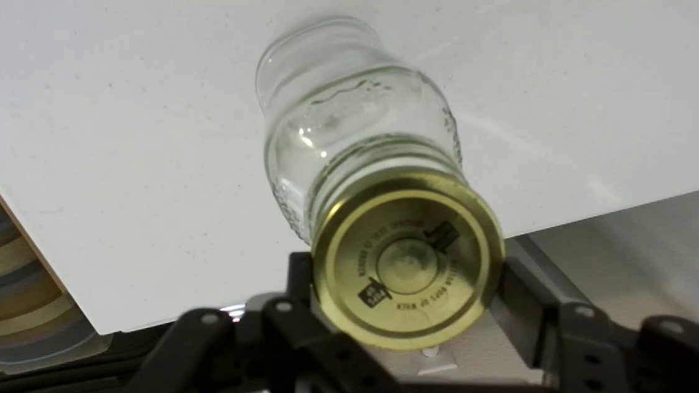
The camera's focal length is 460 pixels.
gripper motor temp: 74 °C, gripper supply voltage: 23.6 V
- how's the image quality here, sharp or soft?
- It's a bit soft and grainy, though the main shapes are still clear.
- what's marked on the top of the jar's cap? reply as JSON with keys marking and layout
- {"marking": "dark printed text", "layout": "ring around a raised center button"}
- Work out how far the lid at column 417, row 311 is from the camera's viewpoint. I need it in centimetres. Roughly is fine.
- It's about 15 cm away.
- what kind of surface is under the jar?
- The jar is over a plain white, flat surface with a few small specks.
- I'd like to know the width of the lid at column 417, row 311. I need it in centimetres. Roughly is fine.
- Around 6 cm across.
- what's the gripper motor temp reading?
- The gripper motor temp is 74 °C.
